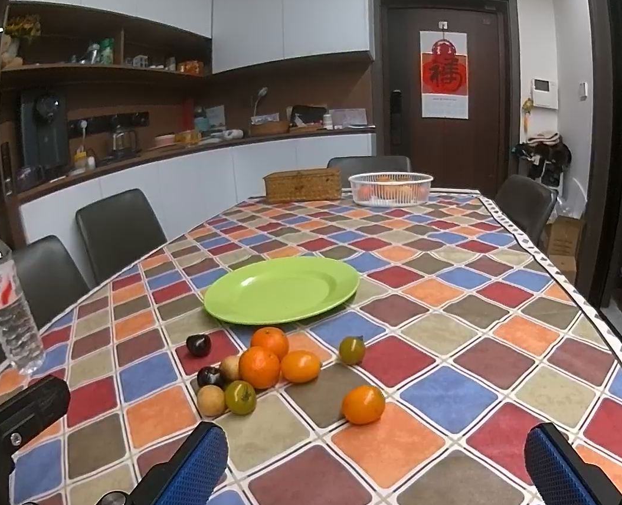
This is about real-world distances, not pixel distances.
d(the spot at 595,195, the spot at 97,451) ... 7 ft
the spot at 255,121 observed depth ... 8 ft
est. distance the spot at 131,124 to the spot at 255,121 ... 3 ft
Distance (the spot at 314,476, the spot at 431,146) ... 8 ft
